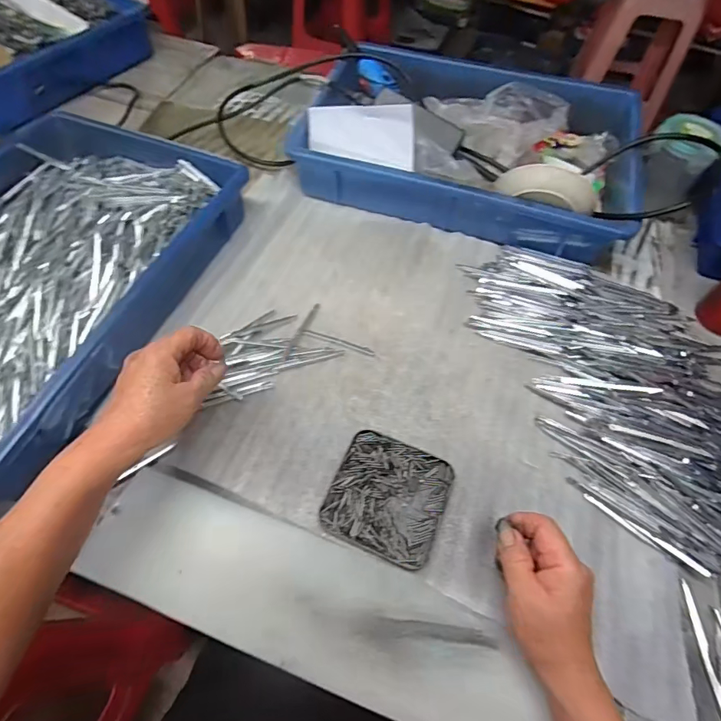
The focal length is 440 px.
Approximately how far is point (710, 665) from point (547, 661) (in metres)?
0.156

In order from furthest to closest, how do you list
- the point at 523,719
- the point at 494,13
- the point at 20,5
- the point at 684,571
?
1. the point at 494,13
2. the point at 20,5
3. the point at 684,571
4. the point at 523,719

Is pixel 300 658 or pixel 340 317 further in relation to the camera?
pixel 340 317

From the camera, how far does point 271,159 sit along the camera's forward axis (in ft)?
2.106

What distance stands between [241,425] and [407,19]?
243.8 cm

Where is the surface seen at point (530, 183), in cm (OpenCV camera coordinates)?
(18.8, -19.6, 48.3)

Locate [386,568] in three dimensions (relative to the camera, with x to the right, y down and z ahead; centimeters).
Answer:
(2.1, 17.0, 35.5)

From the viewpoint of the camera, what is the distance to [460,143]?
1.902 ft

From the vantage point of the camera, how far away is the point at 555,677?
285 mm

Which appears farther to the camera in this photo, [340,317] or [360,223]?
[360,223]

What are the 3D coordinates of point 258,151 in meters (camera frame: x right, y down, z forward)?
(-0.152, -0.310, 0.645)

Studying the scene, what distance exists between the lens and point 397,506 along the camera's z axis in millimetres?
390

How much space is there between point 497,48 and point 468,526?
2.169m

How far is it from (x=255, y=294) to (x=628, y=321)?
42.2cm

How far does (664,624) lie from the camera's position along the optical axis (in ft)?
1.138

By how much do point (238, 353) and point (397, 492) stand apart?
0.706ft

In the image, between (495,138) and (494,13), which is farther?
(494,13)

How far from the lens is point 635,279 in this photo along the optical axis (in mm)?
546

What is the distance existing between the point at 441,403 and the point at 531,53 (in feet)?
6.607

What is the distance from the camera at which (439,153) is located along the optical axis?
53.6cm

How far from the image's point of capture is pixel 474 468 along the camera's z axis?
413mm

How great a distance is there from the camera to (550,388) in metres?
0.454

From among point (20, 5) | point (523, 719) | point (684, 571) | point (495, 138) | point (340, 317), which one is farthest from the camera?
point (20, 5)
